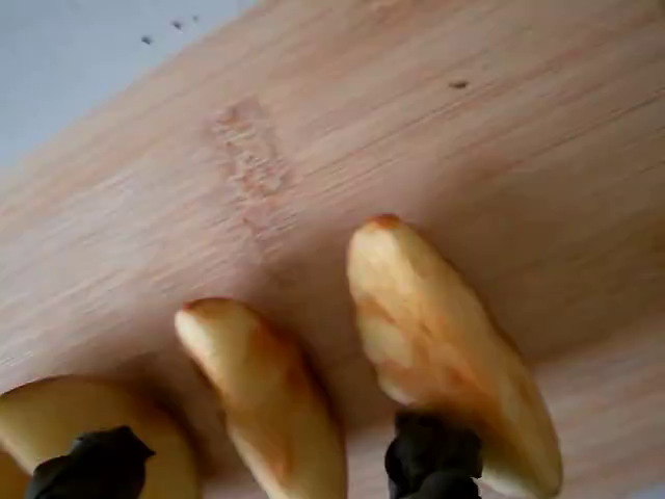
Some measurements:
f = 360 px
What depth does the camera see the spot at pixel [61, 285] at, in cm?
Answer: About 14.5cm
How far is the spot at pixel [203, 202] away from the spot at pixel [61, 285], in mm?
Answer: About 69mm
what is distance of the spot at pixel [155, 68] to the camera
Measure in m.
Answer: About 0.121m
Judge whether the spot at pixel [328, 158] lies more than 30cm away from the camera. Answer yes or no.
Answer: No
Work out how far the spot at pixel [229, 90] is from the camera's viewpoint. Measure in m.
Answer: About 0.121m
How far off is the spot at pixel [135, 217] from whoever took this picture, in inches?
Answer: About 5.3in
